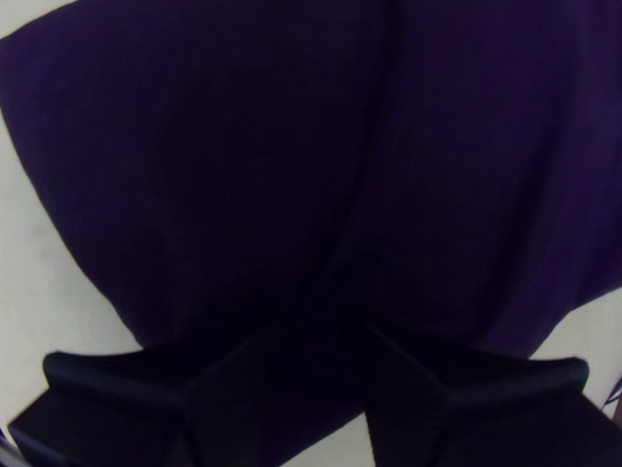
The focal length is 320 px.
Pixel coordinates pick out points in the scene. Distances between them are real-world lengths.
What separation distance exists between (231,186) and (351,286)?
46 mm

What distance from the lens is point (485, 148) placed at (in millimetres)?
89

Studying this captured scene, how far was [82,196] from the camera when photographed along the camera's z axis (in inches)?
2.85

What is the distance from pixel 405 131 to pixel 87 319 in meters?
0.117

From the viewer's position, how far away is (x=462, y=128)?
0.284 ft

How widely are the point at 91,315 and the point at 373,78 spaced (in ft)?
0.374

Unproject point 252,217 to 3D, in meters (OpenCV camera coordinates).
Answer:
(-0.016, -0.004, 0.084)

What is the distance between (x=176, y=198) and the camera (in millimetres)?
78

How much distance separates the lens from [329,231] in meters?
0.089

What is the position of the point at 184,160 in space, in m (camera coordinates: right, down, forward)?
(-0.033, -0.019, 0.076)

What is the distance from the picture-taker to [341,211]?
8.9 centimetres

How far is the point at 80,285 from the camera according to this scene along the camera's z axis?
0.082m

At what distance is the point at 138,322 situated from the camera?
0.084 meters

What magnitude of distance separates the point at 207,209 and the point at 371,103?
5.3cm
